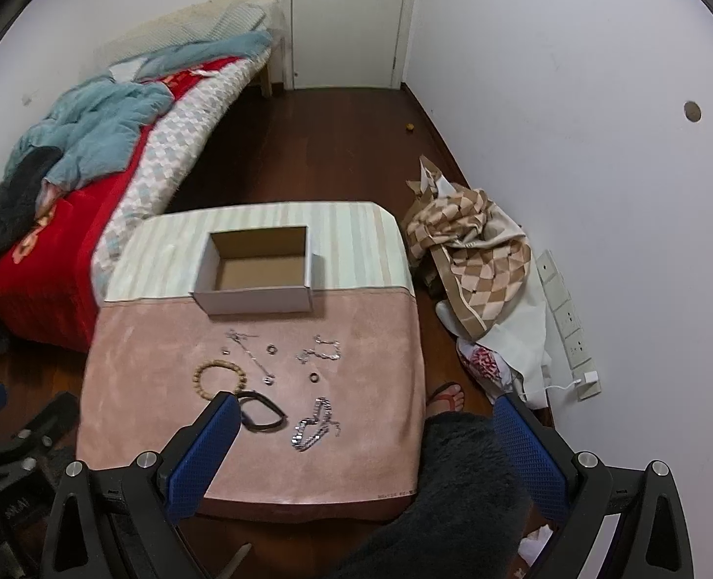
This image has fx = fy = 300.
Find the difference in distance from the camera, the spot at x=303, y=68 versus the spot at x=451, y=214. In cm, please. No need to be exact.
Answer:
roughly 105 cm
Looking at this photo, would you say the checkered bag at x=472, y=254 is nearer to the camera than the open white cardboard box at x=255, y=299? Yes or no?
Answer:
no
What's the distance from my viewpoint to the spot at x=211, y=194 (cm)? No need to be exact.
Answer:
roughly 128 cm
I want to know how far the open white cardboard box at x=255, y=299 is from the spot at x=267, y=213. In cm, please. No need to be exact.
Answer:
roughly 23 cm
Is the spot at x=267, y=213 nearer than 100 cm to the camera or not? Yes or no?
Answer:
yes
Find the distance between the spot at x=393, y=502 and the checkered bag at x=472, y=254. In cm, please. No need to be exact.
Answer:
roughly 75 cm
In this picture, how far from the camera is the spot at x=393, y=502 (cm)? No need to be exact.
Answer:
roughly 32 cm
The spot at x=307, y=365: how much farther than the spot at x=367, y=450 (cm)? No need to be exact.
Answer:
roughly 6 cm
